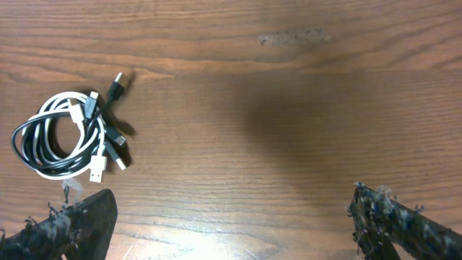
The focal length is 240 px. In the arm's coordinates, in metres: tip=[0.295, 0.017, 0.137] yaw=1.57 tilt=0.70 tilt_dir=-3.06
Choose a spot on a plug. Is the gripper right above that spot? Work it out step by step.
Plug: pixel (98, 162)
Spot straight below the gripper: (239, 203)
Gap right in the image ≈ -0.139 m
Gap up in the image ≈ 0.038 m
Image right, in the arm's axes = (cos(yaw), sin(yaw)) = (cos(1.57), sin(1.57)) = (0.001, 1.000)
Image up, in the arm's axes = (-sin(yaw), cos(yaw)) = (-1.000, 0.001)
Move = gap right × image right + gap up × image up = -0.139 × (0.001, 1.000) + 0.038 × (-1.000, 0.001) = (-0.038, -0.139) m
Target = tip + move = (0.295, 0.017) + (-0.038, -0.139) = (0.257, -0.122) m
Length of the move = √((-0.038)² + (-0.139)²) = 0.144 m
Lined up (within 0.02 m)? 0.144 ≥ 0.02, so no
